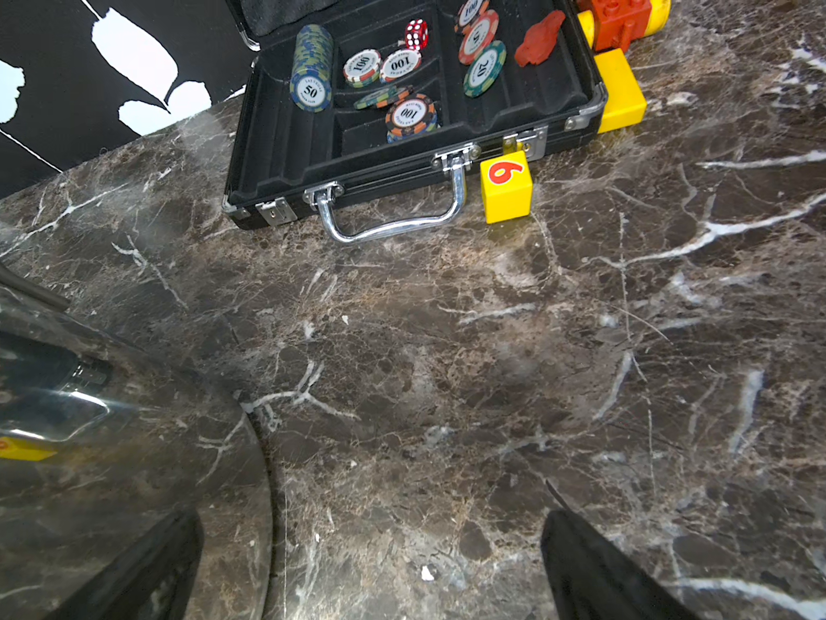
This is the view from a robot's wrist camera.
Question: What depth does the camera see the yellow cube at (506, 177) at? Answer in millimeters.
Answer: roughly 216mm

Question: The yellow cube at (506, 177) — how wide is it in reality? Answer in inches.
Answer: roughly 1.2in

